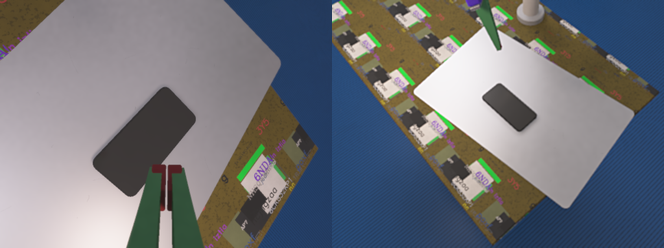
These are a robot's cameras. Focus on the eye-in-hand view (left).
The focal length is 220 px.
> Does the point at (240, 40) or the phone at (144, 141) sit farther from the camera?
The point at (240, 40)
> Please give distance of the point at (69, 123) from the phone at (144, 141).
10.2 centimeters
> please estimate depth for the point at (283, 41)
168.8 centimeters
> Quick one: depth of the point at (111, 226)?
29.2 centimeters
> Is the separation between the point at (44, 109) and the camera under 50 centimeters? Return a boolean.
True
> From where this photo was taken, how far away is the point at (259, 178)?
38.8 centimeters
